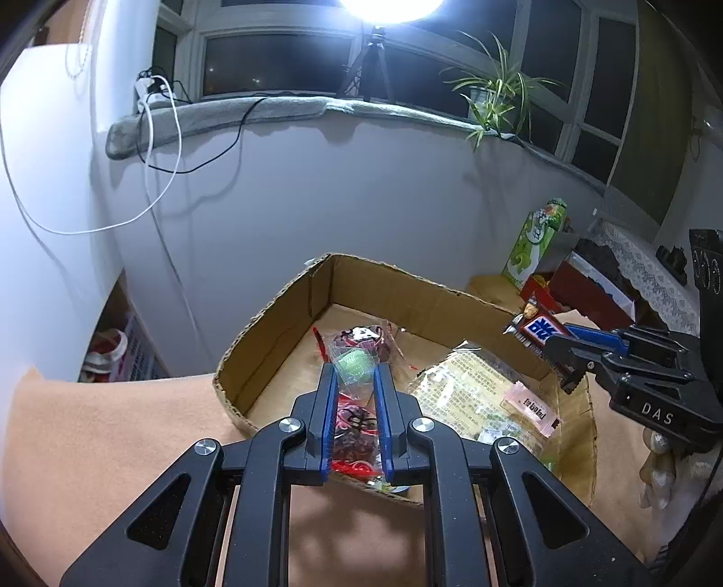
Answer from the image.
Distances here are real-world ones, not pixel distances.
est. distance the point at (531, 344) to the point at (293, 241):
51.2 centimetres
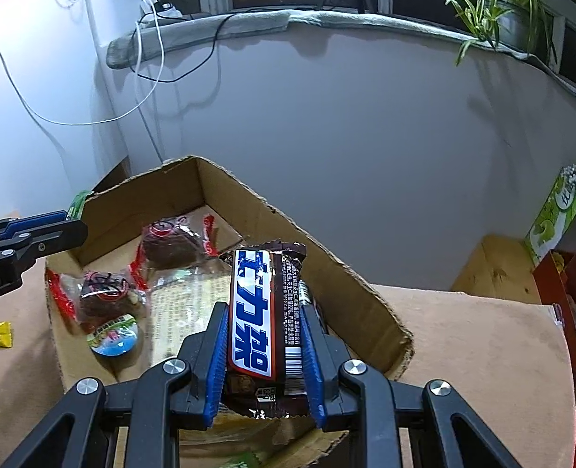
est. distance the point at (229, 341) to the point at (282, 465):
7.4 centimetres
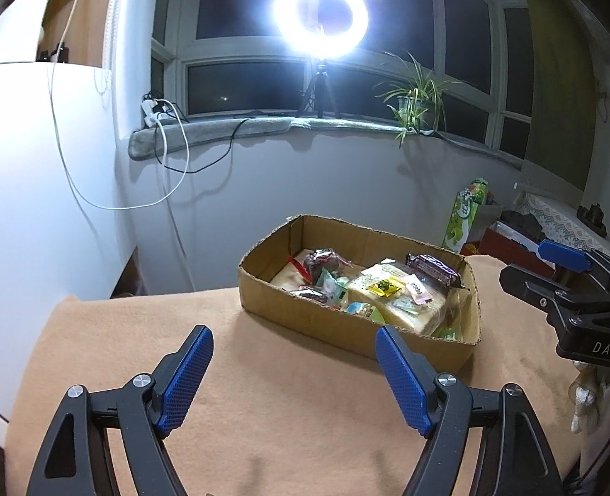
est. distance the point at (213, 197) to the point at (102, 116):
38.1 centimetres
